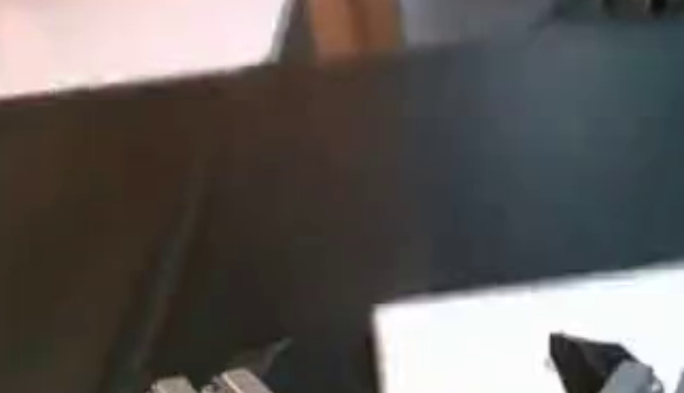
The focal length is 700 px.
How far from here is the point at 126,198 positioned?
1.706ft

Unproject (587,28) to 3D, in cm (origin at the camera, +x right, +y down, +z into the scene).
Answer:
(22.8, -15.5, 63.1)

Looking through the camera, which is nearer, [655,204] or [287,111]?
[655,204]

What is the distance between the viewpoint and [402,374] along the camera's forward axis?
13.59 inches

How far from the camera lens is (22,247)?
490 mm

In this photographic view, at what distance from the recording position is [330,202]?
47.4 cm

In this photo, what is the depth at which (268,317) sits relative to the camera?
39.5 centimetres

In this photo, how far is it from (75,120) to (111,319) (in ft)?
0.936

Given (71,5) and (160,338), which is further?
(71,5)

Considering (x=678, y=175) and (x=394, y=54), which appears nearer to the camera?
(x=678, y=175)

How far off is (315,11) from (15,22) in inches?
19.54

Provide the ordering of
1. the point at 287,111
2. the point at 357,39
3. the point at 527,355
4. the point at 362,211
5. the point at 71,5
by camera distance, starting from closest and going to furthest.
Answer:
1. the point at 527,355
2. the point at 362,211
3. the point at 287,111
4. the point at 71,5
5. the point at 357,39

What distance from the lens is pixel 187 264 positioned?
445mm

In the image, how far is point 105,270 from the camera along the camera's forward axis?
17.90 inches

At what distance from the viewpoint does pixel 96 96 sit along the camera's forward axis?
26.63 inches

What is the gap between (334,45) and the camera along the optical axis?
4.069ft

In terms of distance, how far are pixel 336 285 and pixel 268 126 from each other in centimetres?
20.9

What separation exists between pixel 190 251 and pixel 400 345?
163 millimetres

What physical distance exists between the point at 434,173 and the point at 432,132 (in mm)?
54

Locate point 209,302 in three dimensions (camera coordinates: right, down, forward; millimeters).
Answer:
(-76, 61, 413)

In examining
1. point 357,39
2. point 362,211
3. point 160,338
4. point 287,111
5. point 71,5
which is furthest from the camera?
point 357,39

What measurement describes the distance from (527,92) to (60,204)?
367mm

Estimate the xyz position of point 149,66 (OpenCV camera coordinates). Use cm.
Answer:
(-19.2, -13.1, 72.0)
